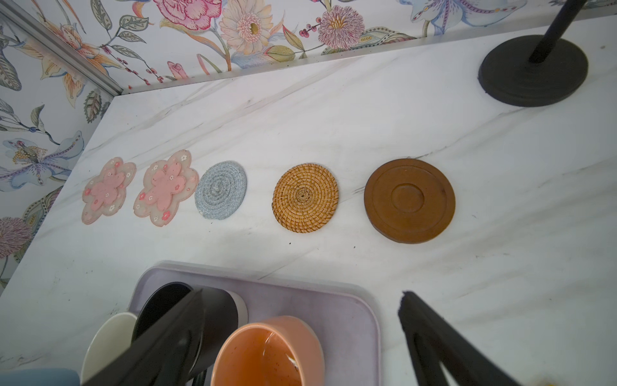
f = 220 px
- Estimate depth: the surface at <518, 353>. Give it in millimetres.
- 208 millimetres.
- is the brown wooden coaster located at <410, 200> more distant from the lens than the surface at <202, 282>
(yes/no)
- No.
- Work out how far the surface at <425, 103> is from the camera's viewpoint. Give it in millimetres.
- 340 millimetres.
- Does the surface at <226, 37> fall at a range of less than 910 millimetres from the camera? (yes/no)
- Yes.
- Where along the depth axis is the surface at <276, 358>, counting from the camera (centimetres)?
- 25.8 centimetres.
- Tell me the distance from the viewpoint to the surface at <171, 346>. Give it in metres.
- 0.076 metres.
